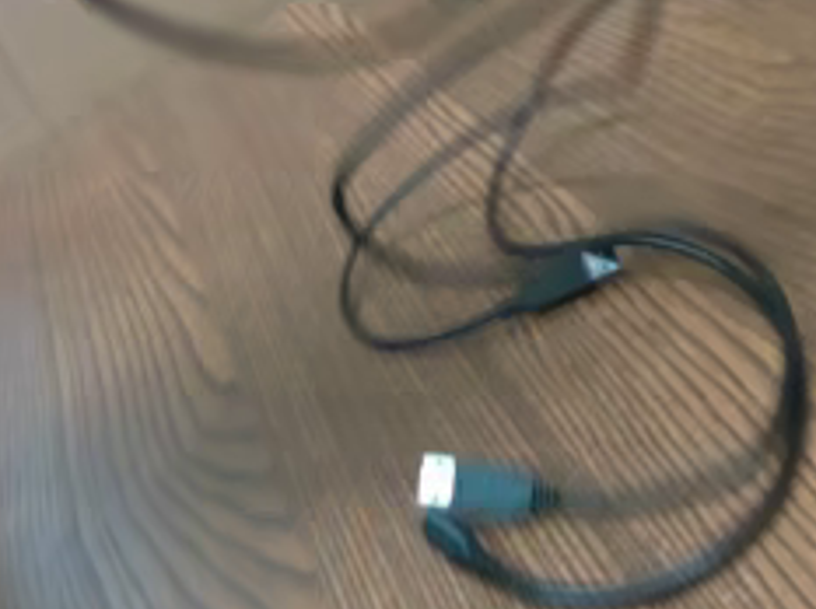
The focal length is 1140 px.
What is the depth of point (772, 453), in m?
0.338
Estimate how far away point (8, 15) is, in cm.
80.1
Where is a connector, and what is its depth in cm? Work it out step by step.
Location: (488, 495)
Opposite edges: (417, 479), (550, 508)
Size in pixels = sqrt((550 - 417)**2 + (508 - 479)**2) = 136 px
Real size ~ 4.4 cm
Depth = focal length * real size / size in pixels = 1140 * 4.4 / 136 = 36.9 cm
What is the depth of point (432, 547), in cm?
36.1
